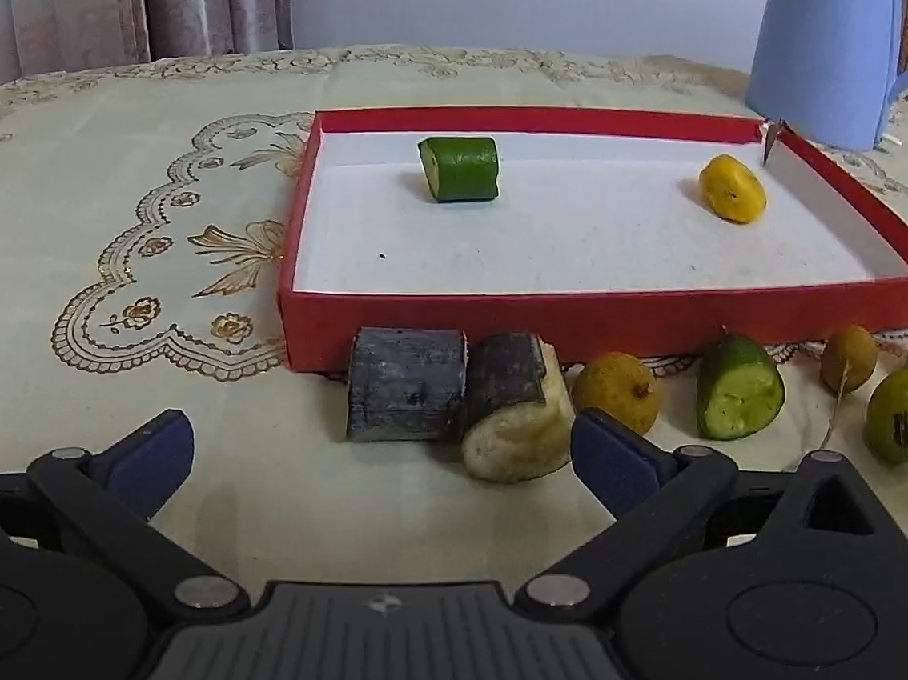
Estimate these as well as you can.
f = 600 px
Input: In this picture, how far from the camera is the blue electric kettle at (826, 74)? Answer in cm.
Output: 41.1 centimeters.
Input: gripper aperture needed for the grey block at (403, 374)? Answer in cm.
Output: 3.3 centimeters.
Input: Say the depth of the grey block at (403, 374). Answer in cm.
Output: 16.8 centimeters.
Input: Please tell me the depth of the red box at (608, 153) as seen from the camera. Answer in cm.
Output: 35.6 centimeters.
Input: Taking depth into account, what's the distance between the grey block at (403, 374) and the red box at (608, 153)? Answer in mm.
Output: 254 millimeters.
